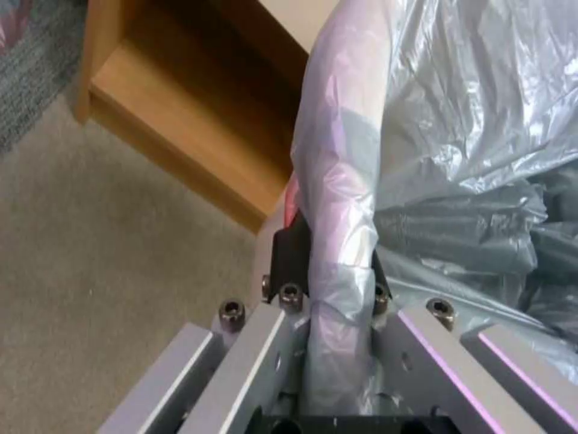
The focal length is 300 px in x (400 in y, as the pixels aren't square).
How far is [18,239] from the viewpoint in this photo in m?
0.336

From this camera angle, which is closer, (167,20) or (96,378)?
(96,378)

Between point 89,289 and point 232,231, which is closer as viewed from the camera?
point 89,289

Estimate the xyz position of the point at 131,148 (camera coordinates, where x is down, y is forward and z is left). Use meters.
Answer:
(-0.079, 0.449, 0.241)

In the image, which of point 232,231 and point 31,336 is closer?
point 31,336

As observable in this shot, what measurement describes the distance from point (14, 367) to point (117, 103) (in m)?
0.253

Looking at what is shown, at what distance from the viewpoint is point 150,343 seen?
0.383 metres

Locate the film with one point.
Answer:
(337, 199)

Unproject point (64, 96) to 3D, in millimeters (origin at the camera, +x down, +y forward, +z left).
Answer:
(-130, 416, 321)

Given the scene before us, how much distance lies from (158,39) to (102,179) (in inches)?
7.49

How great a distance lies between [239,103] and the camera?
534 millimetres

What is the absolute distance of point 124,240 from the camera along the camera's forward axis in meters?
0.403

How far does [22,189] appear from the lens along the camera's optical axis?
354 mm

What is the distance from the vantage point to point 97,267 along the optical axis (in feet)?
1.225

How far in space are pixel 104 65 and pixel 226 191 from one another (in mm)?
207

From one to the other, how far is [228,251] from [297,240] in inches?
15.42

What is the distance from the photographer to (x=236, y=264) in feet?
1.640

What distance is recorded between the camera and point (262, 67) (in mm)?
612
